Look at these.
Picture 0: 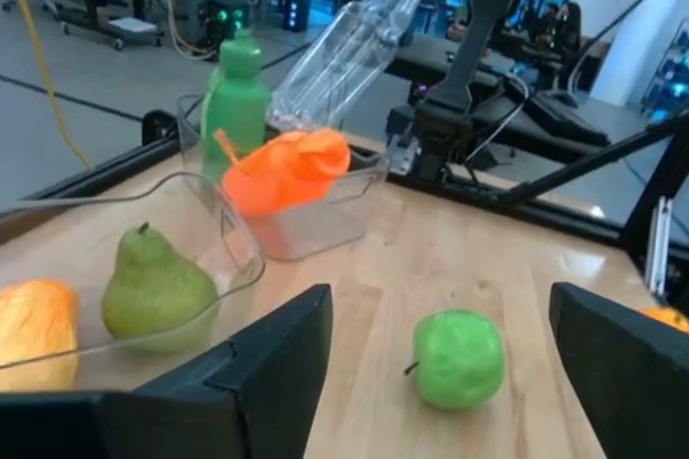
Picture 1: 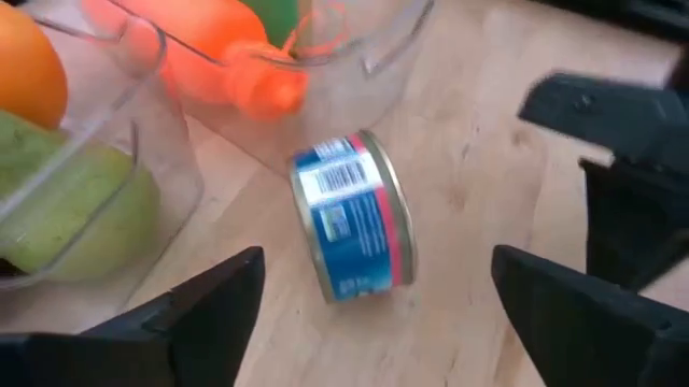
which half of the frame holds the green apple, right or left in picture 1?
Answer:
Left
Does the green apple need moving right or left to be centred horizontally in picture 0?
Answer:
Left
